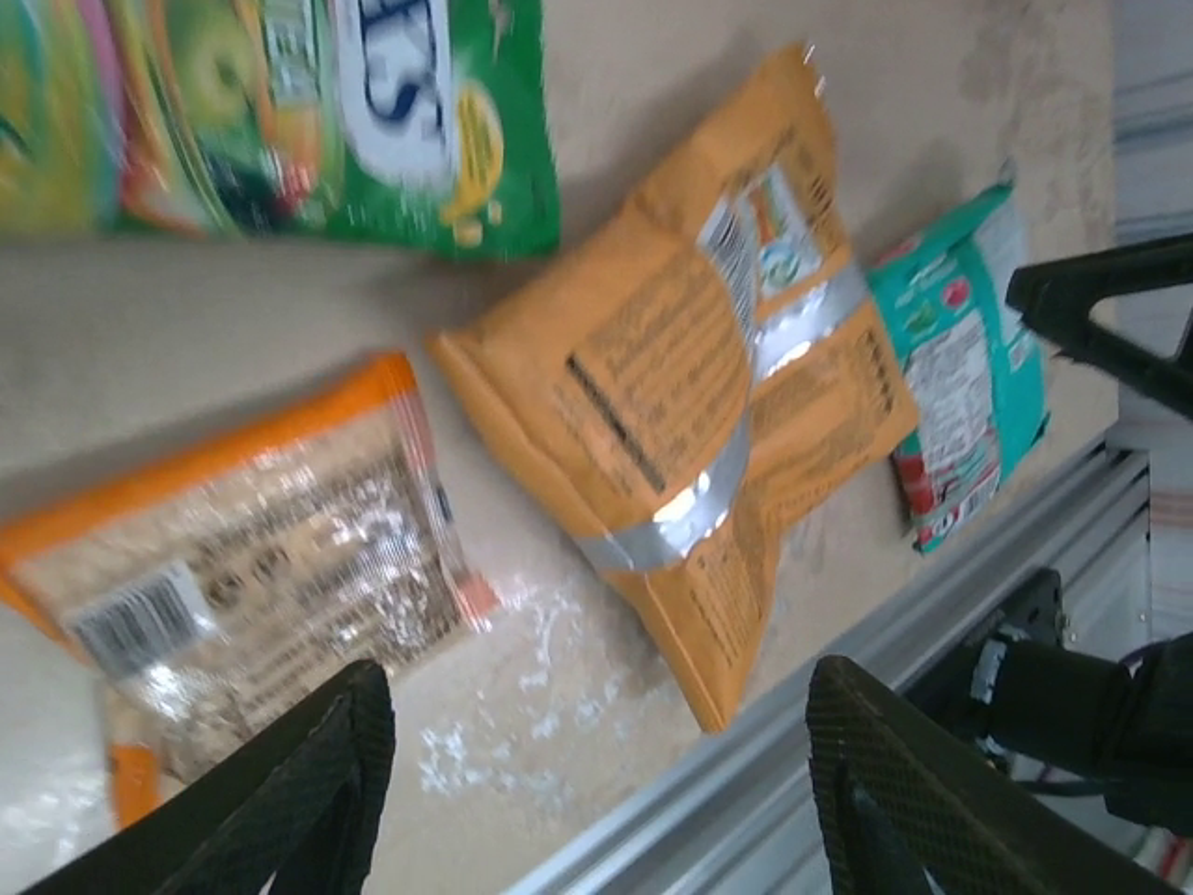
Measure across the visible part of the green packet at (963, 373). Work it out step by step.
True span ≈ 13.7 cm
Endpoints: (942, 217), (982, 504)
Apparent span = √((982 − 942)² + (504 − 217)²) = 290 px
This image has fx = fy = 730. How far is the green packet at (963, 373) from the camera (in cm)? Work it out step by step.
Distance from the camera = focal length × true span ÷ apparent span = 730 × 13.7 ÷ 290 = 34.5 cm
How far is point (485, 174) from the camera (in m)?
0.18
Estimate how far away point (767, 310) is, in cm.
24.4
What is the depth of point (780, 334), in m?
0.25
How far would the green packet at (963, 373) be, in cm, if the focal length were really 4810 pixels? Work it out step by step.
Distance from the camera = focal length × true span ÷ apparent span = 4810 × 13.7 ÷ 290 = 227.2 cm
